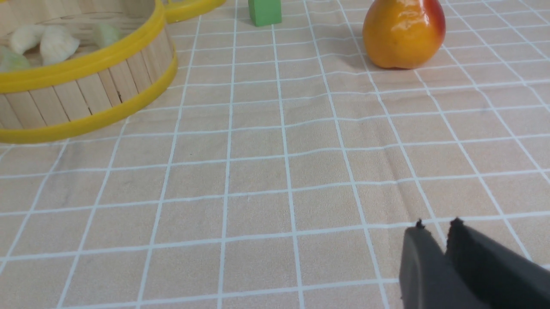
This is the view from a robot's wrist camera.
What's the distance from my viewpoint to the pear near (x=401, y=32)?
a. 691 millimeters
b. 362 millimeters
b.

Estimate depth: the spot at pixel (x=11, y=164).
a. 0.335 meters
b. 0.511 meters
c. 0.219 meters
a.

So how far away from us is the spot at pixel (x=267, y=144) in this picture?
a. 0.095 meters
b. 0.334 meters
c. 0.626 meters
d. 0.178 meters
b.

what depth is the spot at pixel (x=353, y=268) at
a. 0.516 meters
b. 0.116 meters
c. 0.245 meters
c.

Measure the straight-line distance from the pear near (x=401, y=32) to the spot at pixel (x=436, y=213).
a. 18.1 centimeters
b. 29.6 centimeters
a.

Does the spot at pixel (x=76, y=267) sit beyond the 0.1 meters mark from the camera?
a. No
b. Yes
b.

